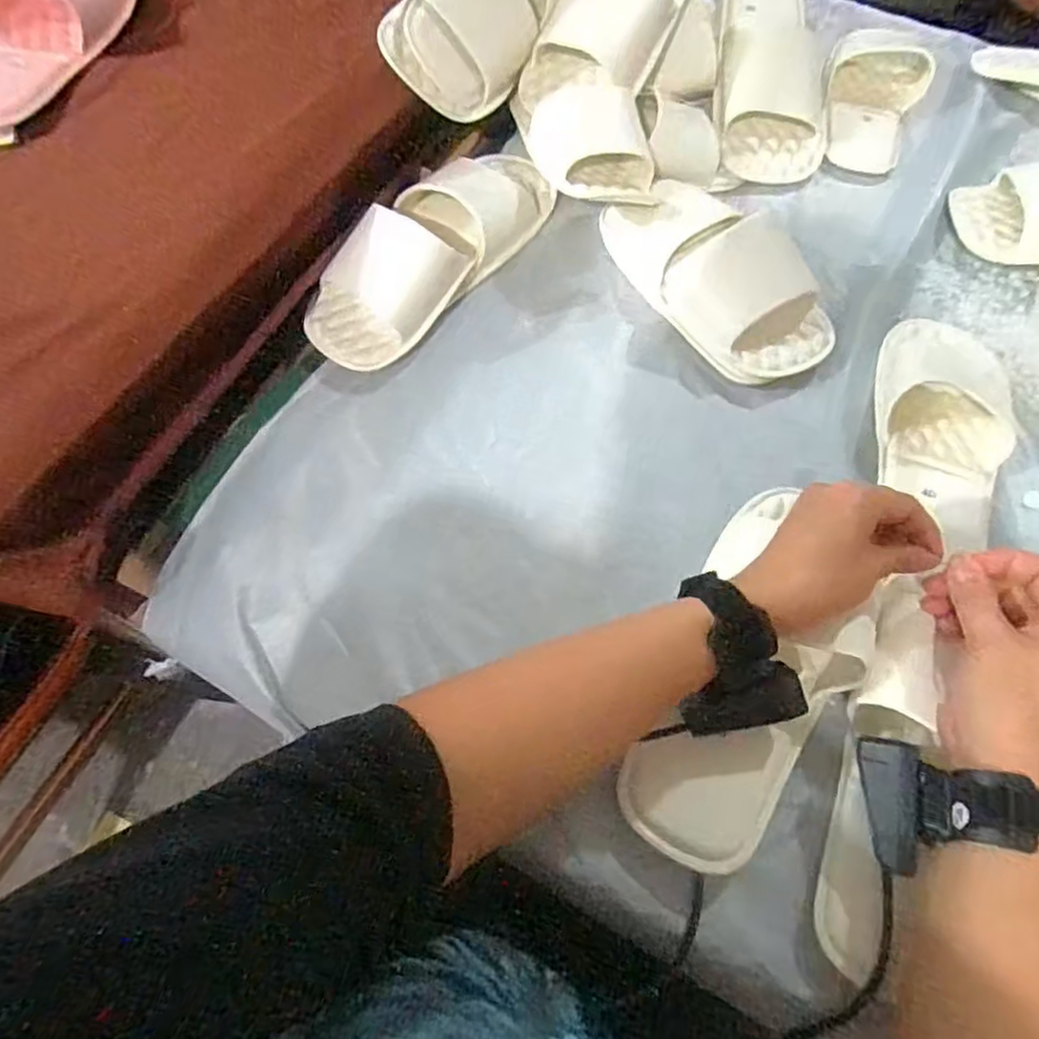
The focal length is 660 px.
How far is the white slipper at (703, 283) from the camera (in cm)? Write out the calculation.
Edge pixels: (656, 184), (818, 364)
Real size across the view ≈ 20.3 cm
Apparent size = √((818 − 656)² + (364 − 184)²) = 242 px
Depth = focal length × real size / apparent size = 660 × 20.3 / 242 = 55.4 cm
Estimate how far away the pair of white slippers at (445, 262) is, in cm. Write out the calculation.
Edge pixels: (316, 350), (525, 158)
Real size across the view ≈ 23.8 cm
Apparent size = √((525 − 316)² + (350 − 158)²) = 284 px
Depth = focal length × real size / apparent size = 660 × 23.8 / 284 = 55.3 cm
